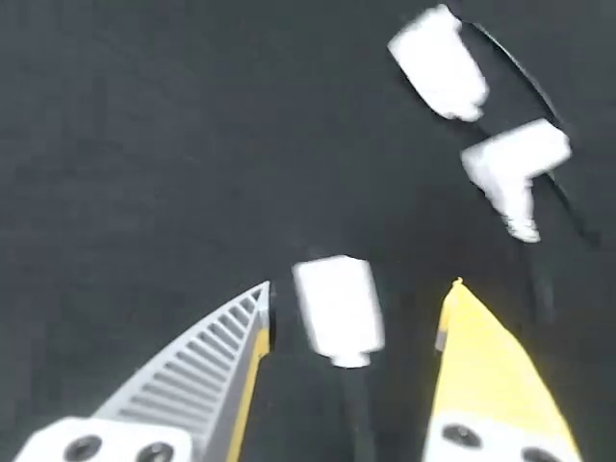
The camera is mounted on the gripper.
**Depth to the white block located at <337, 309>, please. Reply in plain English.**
The white block located at <337, 309> sits about 8.9 inches away.

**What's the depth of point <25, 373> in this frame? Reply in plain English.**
I'd estimate 8.2 inches.

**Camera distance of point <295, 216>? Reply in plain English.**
Roughly 9.8 inches.

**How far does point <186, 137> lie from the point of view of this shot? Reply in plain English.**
Around 9.5 inches.

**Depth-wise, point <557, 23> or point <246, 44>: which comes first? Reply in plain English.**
Point <246, 44>, it seems.

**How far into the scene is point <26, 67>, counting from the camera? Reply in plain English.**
That's 9.0 inches.

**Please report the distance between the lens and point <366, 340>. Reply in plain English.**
It's roughly 9.0 inches from the lens.

